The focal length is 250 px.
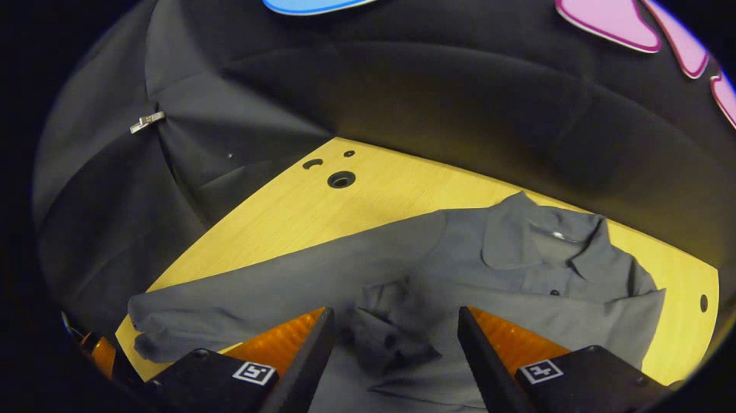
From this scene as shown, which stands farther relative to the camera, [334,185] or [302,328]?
[334,185]

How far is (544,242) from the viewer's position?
251 mm

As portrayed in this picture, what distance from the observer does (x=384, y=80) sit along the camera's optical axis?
305 millimetres

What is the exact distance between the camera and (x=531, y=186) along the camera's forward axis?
34.2 centimetres

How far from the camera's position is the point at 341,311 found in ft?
0.841

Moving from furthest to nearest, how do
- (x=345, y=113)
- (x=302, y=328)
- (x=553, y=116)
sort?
1. (x=345, y=113)
2. (x=553, y=116)
3. (x=302, y=328)

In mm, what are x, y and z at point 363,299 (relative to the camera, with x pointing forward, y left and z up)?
(264, 7, -120)

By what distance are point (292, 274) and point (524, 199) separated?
0.337 metres

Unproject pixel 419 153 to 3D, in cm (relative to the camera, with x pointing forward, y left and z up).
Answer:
(42.8, -9.2, 11.0)

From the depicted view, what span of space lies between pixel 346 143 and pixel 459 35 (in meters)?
0.338

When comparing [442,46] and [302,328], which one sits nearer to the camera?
[302,328]

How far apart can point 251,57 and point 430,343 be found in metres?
0.515

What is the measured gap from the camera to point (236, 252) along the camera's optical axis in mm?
337

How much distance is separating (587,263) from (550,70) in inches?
10.89

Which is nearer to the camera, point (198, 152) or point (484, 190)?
point (484, 190)

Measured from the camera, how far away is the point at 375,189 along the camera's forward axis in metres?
0.382

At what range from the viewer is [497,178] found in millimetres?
373

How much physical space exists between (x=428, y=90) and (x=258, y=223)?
34.0cm

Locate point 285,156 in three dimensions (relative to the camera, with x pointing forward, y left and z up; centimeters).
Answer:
(54.2, 19.4, 13.2)

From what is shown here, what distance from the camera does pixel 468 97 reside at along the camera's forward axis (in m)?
0.275

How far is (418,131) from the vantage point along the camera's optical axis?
1.254ft

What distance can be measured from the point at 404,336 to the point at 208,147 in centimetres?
68.3

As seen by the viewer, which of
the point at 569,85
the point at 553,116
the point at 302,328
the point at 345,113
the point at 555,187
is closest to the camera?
the point at 302,328
